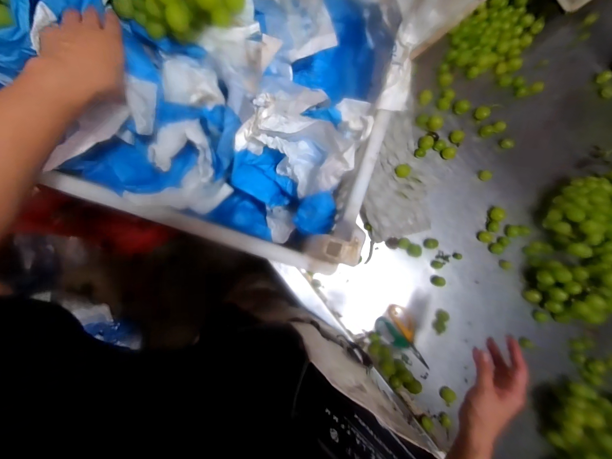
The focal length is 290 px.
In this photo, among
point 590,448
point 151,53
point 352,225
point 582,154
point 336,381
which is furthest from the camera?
point 582,154

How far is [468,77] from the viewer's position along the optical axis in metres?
0.63

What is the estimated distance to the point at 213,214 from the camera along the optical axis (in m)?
0.40

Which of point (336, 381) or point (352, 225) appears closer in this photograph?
point (336, 381)

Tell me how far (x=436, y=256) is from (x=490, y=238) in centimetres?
12.7

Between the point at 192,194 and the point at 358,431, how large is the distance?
0.31 metres

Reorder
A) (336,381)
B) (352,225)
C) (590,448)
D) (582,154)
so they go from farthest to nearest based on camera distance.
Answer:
(582,154), (590,448), (352,225), (336,381)

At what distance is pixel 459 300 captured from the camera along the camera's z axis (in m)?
0.60

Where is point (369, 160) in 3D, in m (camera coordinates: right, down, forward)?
(0.080, -0.086, 0.361)

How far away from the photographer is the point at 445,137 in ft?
2.03

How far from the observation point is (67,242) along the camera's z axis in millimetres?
1307

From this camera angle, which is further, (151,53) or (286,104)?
(151,53)

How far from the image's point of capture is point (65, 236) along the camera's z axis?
1.29 metres

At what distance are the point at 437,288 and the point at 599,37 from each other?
0.76 metres

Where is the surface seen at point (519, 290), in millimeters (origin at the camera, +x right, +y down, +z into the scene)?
(452, 130, 610)

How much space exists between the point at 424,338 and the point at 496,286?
0.19m

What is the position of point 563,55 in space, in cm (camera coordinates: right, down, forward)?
(55.8, -37.7, 62.3)

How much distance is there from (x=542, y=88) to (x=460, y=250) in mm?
406

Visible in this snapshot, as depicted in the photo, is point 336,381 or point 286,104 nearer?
point 336,381

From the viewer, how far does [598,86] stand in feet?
2.08

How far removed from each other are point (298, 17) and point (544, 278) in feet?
2.13

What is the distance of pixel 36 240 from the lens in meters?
1.15

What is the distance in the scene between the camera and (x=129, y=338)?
1.25 m
